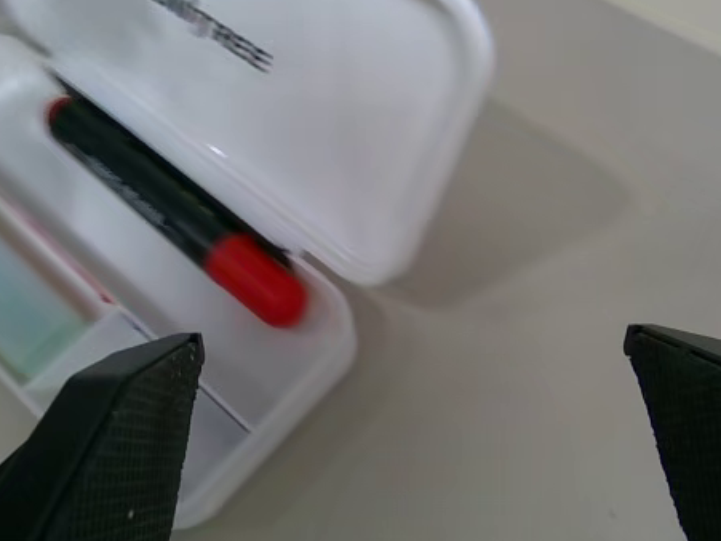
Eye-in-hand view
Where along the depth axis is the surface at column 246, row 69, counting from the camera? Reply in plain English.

Somewhere near 19.5 centimetres.

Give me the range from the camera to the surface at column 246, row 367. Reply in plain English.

20.5 centimetres or so.

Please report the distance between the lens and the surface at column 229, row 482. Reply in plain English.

I'd estimate 18.5 centimetres.

